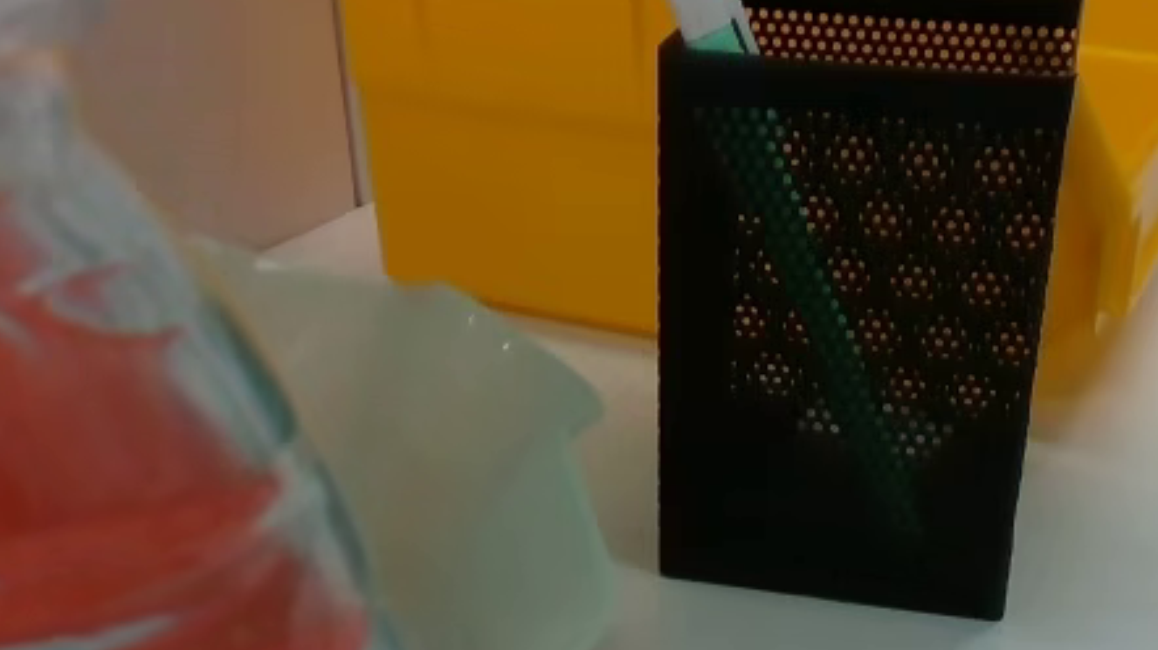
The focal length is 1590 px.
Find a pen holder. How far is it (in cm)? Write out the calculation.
Position in the image: (860, 176)
Opposite edges: (660, 253), (1044, 305)
Apparent size = sqrt((1044 - 660)^2 + (305 - 253)^2) = 388 px
True size ≈ 7.1 cm
Depth = focal length * true size / apparent size = 1590 * 7.1 / 388 = 29.1 cm
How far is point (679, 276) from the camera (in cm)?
29.8
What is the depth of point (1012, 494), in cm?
30.7
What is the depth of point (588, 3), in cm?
38.6
